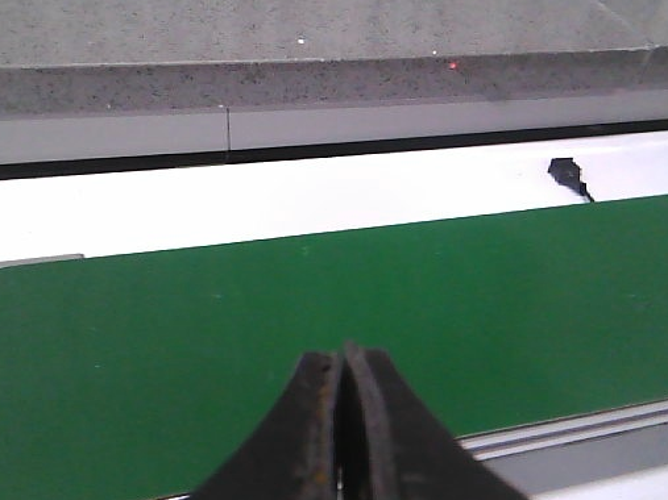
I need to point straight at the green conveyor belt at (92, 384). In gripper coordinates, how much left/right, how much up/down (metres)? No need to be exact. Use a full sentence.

The alignment correction needed for the green conveyor belt at (92, 384) in the gripper frame is 0.11 m left and 0.10 m down.

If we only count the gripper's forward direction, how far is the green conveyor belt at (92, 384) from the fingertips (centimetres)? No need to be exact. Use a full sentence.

Projected onto the approach axis, the distance from the fingertips to the green conveyor belt at (92, 384) comes to 17 cm.

